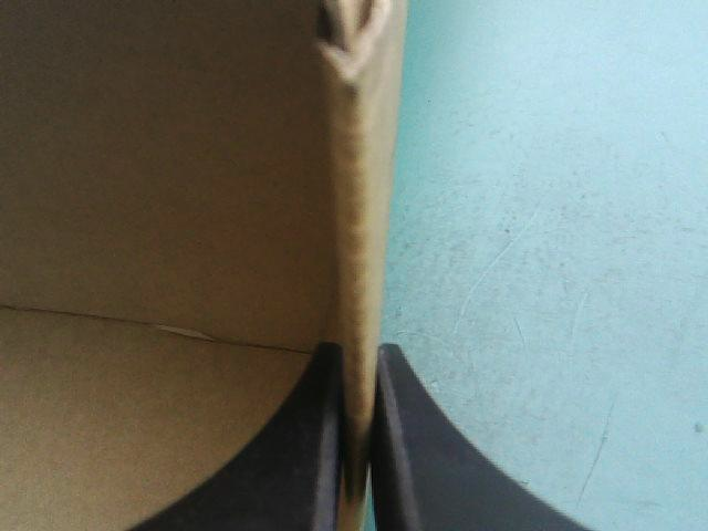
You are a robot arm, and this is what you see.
Prompt: Looking at this photo, is point (705, 211) farther from the camera than point (664, 447)? (Y/N)
Response: Y

Prompt: How distant is point (501, 178) from point (664, 447)?
Response: roughly 151 mm

Prompt: For this photo, is point (291, 457) or point (501, 178) closer to the camera?
Response: point (291, 457)

Prompt: Point (591, 168) or point (252, 485), which one's closer?
Response: point (252, 485)

Prompt: Point (350, 468): less than 200 mm from camera? (Y/N)
Response: Y

Prompt: How far would I have to move to get from point (291, 457) to point (591, 168) in a straight line?
Response: roughly 277 mm

